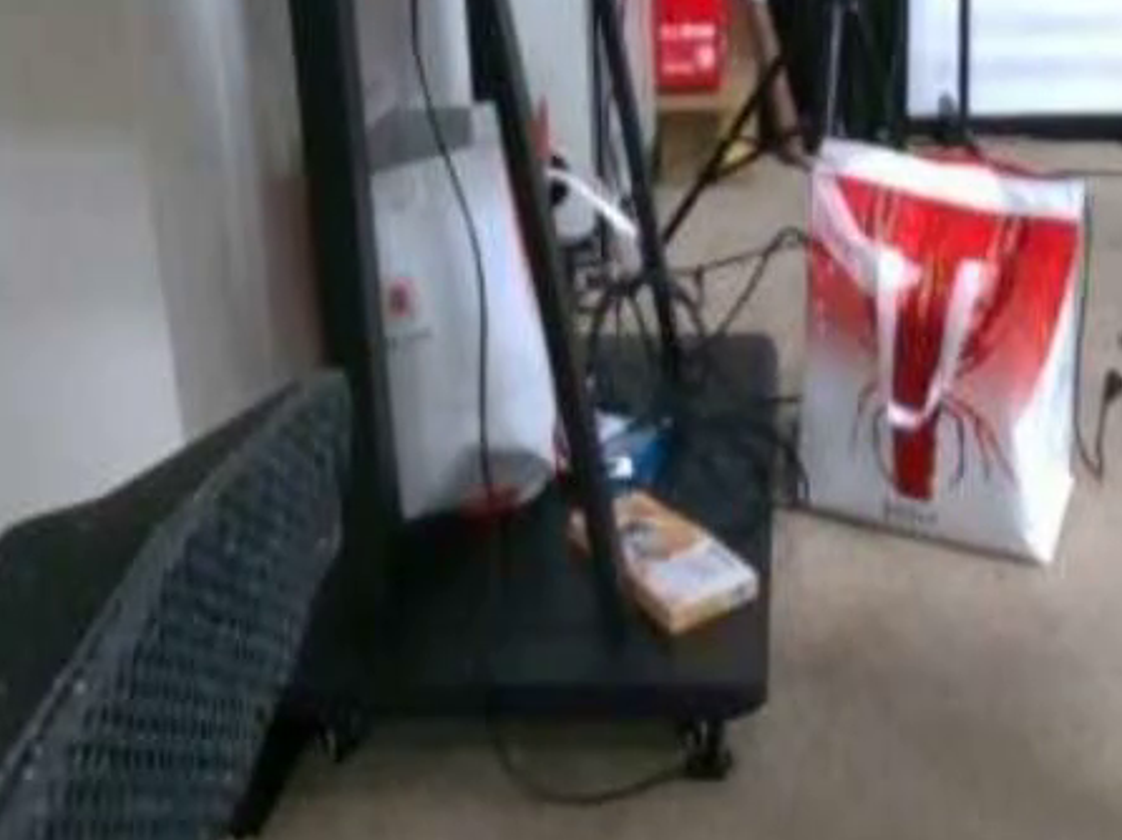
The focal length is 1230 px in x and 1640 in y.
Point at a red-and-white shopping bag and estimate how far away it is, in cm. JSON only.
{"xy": [942, 323], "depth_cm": 124.4}
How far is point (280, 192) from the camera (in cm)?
102.8
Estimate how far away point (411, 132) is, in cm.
112.0
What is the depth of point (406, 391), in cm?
107.0
